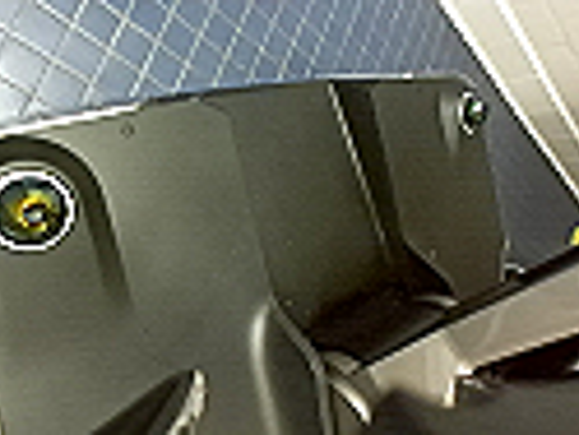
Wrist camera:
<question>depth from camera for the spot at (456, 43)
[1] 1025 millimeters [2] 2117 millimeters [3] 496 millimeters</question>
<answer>[1] 1025 millimeters</answer>
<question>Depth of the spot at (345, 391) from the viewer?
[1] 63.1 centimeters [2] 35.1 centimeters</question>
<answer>[2] 35.1 centimeters</answer>
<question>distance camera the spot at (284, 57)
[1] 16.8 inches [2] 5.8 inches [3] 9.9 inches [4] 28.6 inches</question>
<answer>[4] 28.6 inches</answer>
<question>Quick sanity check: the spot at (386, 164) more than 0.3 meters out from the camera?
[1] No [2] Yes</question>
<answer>[2] Yes</answer>
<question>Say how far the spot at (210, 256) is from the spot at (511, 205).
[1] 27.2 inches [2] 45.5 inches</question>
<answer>[2] 45.5 inches</answer>
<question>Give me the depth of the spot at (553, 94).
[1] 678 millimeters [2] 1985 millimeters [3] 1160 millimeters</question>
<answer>[3] 1160 millimeters</answer>
